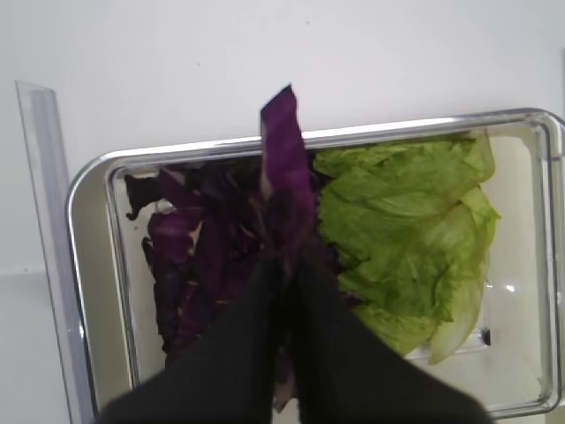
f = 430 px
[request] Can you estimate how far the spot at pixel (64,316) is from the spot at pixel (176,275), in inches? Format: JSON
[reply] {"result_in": 2.9}
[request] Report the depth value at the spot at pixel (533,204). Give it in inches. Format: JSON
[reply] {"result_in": 8.0}
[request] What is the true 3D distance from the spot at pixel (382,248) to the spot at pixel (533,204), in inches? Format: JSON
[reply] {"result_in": 2.8}
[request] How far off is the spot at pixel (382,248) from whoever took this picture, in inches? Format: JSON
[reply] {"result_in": 8.5}
